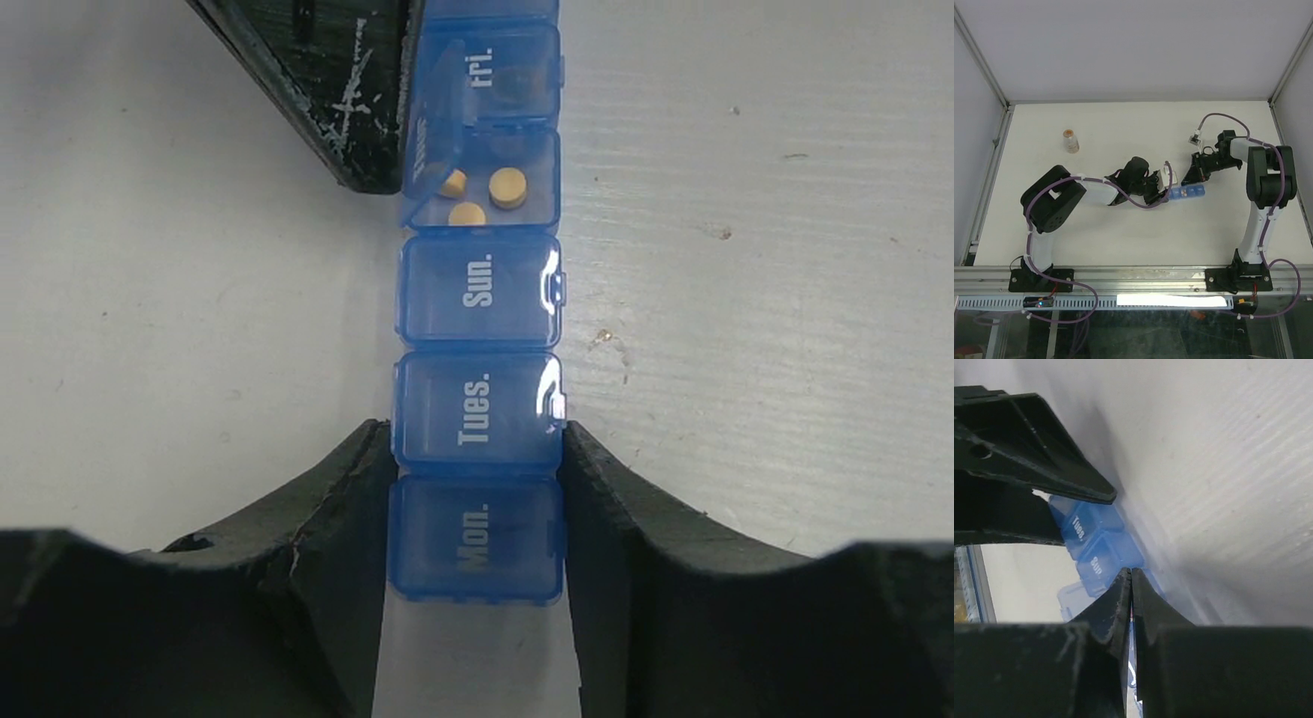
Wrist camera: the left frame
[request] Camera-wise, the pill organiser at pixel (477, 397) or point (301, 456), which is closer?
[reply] The pill organiser at pixel (477, 397).
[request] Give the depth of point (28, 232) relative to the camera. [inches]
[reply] 7.0 inches.
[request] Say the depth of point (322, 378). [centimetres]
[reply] 16.2 centimetres.
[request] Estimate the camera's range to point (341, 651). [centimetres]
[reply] 9.0 centimetres.
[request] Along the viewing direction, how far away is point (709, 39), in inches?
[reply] 6.5 inches.
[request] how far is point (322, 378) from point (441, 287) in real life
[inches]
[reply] 1.8 inches.
